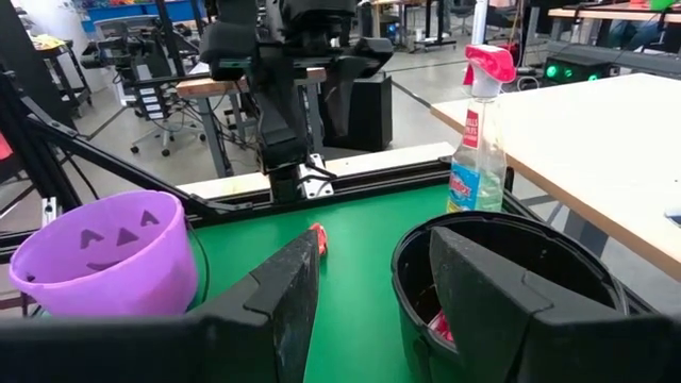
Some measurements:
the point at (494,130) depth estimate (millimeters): 445
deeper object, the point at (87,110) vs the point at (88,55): point at (87,110)
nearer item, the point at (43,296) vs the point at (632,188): point at (43,296)
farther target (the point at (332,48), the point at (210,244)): point at (210,244)
